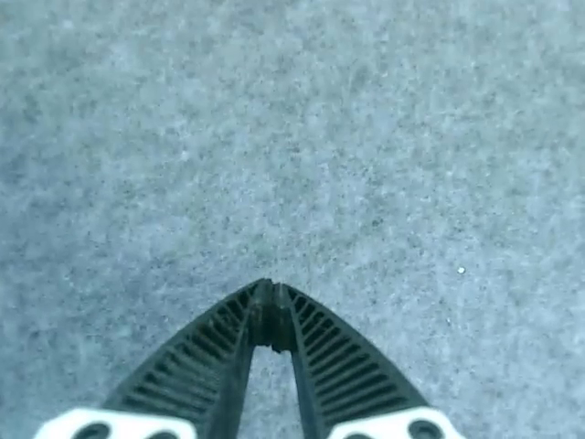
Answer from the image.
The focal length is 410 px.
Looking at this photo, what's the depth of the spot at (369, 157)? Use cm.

approximately 14.8cm

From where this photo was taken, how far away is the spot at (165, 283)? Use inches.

approximately 5.5in

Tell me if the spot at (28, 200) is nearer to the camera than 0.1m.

no

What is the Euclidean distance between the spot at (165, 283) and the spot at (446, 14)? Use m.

approximately 0.144m

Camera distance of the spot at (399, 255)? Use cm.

approximately 14.2cm

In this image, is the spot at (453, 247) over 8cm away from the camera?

yes

